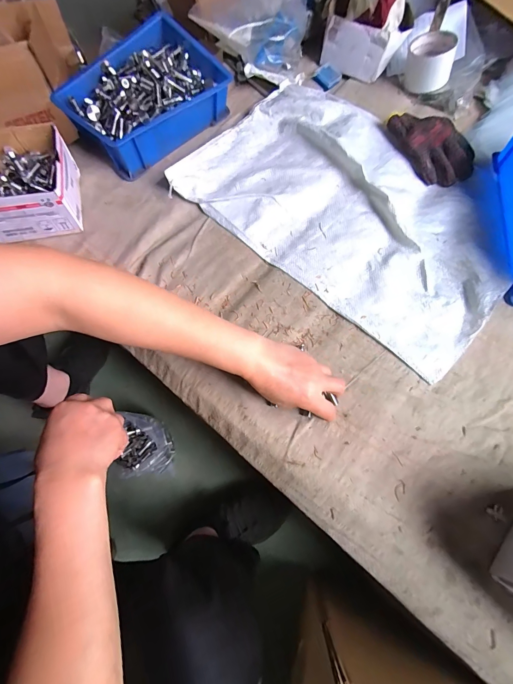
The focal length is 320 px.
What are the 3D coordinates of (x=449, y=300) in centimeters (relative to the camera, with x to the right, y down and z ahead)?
(28.7, -6.1, 46.8)

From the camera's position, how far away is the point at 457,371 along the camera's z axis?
1.434 feet

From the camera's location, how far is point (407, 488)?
1.258 feet

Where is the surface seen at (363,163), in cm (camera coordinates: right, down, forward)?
(18.5, -30.8, 54.5)

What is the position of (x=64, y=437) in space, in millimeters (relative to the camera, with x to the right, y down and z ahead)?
(-180, 89, 294)

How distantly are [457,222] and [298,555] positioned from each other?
65.7 cm

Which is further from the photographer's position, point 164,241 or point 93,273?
point 164,241

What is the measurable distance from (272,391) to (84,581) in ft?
0.737

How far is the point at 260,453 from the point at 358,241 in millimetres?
359

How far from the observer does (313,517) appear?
39.2 centimetres

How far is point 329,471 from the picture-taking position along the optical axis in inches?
15.22

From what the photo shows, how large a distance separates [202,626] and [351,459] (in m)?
0.231

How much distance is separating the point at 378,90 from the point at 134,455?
87.3 centimetres

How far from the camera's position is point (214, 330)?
0.309 metres

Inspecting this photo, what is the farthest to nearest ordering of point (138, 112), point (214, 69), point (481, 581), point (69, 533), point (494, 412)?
point (214, 69) > point (138, 112) > point (494, 412) > point (481, 581) > point (69, 533)

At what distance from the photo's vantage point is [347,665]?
34.4 centimetres

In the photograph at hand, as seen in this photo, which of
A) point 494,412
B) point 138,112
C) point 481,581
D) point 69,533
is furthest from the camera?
point 138,112

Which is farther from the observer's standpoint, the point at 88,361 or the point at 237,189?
the point at 88,361

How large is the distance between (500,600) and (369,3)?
0.968 meters

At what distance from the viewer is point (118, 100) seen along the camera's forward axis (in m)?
0.510

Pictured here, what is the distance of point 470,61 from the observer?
0.621 meters

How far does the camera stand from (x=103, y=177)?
562 mm
